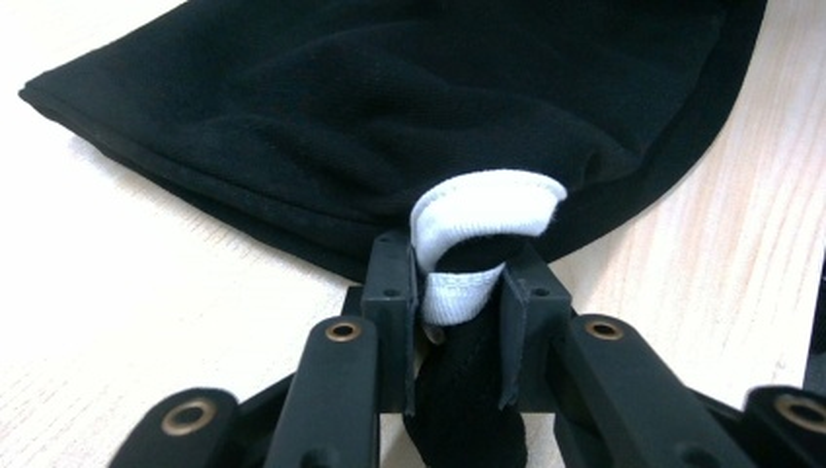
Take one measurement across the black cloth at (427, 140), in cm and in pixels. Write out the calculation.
Actual size ~ 20.6 cm
Edge pixels: (90, 140), (710, 140)
Size in pixels = 710 - 90 = 620 px
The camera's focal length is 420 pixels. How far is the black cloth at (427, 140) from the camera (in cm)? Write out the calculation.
Distance from the camera = focal length * actual size / size in pixels = 420 * 20.6 / 620 = 14.0 cm
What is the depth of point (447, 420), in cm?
8.4
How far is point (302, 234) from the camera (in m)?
0.110
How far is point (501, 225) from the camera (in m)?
0.088
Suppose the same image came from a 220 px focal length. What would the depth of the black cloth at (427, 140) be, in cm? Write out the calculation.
Distance from the camera = focal length * actual size / size in pixels = 220 * 20.6 / 620 = 7.3 cm
